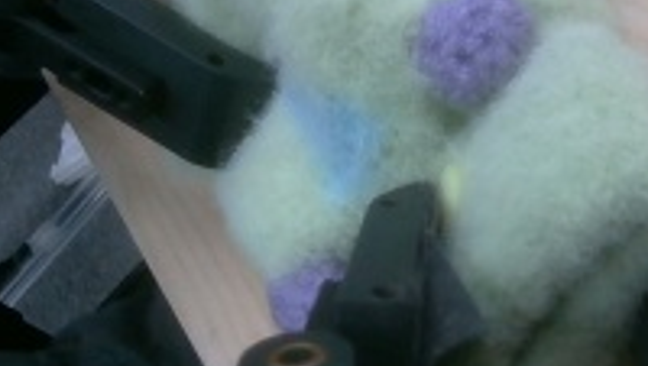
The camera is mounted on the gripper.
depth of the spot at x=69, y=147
150.8 cm from the camera.
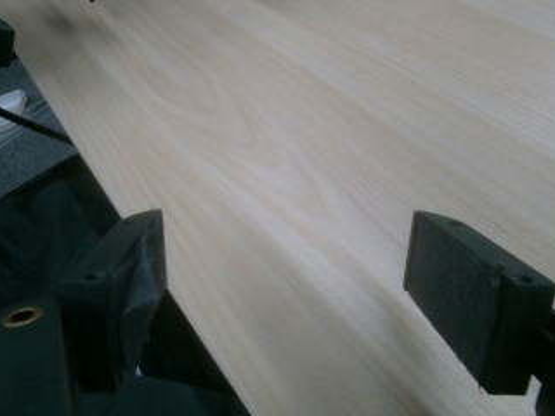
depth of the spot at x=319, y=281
13.1 cm from the camera.
